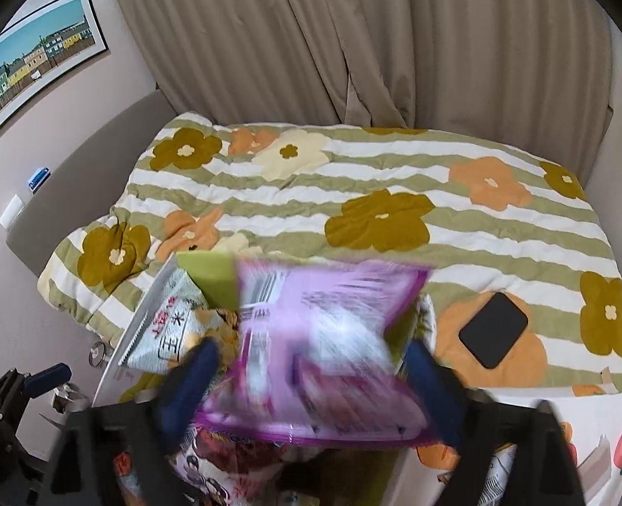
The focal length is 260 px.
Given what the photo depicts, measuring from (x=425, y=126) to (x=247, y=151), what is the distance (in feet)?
2.512

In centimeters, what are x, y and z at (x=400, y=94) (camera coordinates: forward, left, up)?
(87.3, -36.1, 65.4)

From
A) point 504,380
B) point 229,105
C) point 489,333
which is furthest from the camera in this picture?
point 229,105

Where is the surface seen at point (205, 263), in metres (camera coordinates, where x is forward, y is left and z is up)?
(0.240, 0.103, -0.009)

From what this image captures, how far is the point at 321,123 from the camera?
1.138 m

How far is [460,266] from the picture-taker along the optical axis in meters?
0.501

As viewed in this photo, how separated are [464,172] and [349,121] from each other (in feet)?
1.819

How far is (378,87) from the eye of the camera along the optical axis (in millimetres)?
837

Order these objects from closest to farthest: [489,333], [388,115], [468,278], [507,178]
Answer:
[489,333], [468,278], [507,178], [388,115]

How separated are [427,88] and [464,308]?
0.887m

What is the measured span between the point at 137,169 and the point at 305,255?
2.700 ft

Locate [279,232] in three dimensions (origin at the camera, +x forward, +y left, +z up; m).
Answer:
(0.677, 0.082, 0.053)

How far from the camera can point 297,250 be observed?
0.619 m

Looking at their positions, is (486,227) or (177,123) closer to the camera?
(486,227)

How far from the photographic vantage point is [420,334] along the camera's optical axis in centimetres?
15.5

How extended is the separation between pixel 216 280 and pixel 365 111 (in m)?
1.020

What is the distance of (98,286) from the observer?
1.958 feet

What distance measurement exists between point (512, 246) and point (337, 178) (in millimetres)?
551

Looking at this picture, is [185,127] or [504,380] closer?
[504,380]

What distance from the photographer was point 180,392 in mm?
67

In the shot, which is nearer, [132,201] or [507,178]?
[507,178]

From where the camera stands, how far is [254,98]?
1.127m

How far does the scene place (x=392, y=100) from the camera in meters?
0.868
